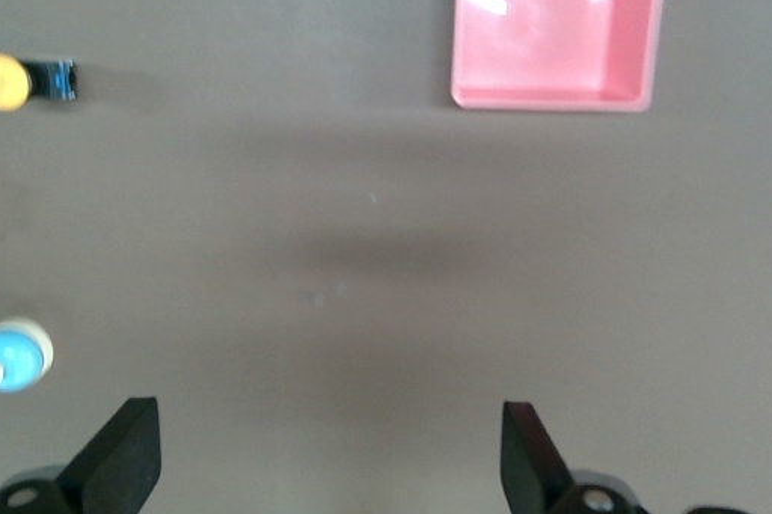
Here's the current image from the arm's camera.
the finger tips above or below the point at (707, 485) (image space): above
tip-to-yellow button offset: 256 mm to the left; 119 mm up; 271 mm forward
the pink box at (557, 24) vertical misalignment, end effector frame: 170 mm up
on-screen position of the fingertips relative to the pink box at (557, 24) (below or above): below
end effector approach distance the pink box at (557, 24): 337 mm
